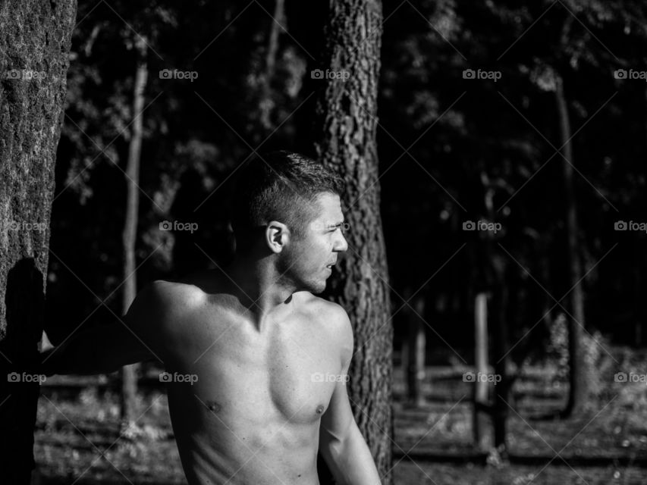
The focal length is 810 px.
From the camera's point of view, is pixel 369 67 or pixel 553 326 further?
pixel 553 326

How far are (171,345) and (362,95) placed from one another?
89.5 inches

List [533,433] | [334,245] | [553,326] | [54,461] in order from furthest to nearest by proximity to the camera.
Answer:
1. [553,326]
2. [533,433]
3. [54,461]
4. [334,245]

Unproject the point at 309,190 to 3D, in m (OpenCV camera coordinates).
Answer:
(-0.05, -0.17, 2.65)

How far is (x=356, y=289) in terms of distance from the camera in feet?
14.4

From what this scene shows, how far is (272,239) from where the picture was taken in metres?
2.62

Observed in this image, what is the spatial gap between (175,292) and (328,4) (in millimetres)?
2379

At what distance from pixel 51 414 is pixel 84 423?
971mm

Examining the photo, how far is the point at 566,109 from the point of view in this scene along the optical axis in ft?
45.6

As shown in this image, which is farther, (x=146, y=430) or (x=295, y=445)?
(x=146, y=430)

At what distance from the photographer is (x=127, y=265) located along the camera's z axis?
1034cm

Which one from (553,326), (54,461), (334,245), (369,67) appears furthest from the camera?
(553,326)

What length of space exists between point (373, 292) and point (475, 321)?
953 cm

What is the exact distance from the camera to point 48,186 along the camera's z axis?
9.23 feet

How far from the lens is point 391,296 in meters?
17.0

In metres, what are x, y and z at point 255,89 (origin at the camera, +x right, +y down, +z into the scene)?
(-1.00, -2.27, 12.01)

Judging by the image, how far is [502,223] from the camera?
14.8m

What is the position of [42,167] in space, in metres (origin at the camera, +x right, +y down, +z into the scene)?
(-0.96, -0.26, 2.78)

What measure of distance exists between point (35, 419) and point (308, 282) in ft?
3.68

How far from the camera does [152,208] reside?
13.6 metres

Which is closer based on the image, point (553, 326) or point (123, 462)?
point (123, 462)

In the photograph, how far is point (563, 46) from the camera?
10.8 meters

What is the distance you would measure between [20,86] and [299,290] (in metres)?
1.15
